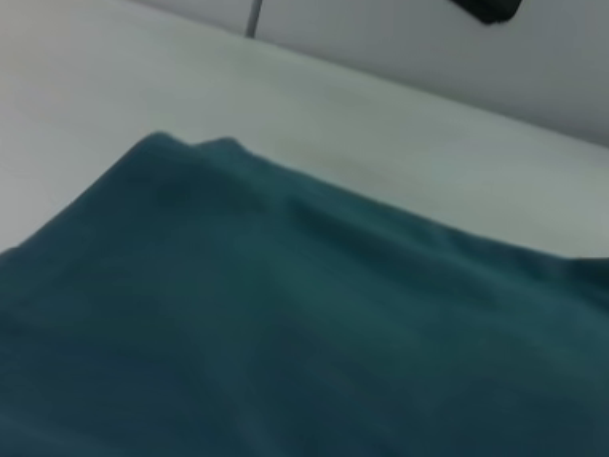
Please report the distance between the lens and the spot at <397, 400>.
29.4 centimeters
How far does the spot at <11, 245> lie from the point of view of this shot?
34.1 centimeters
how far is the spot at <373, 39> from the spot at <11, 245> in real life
41.0 centimeters
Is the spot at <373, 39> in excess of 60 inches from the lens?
No
